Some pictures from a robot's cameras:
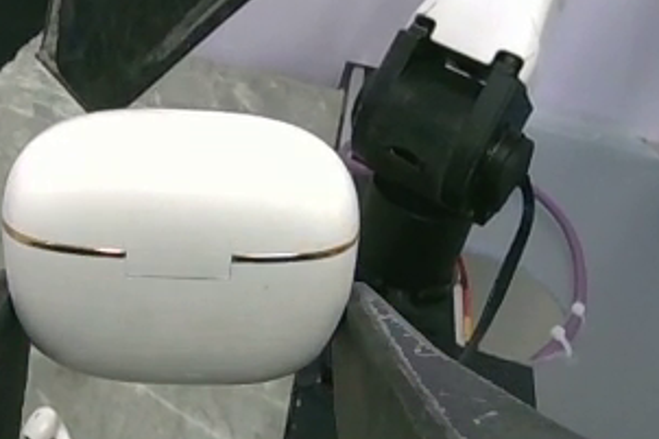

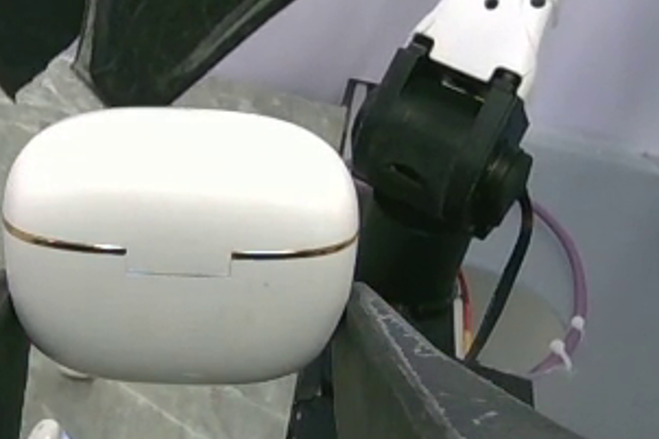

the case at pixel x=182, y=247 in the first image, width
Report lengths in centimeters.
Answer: About 5.1cm
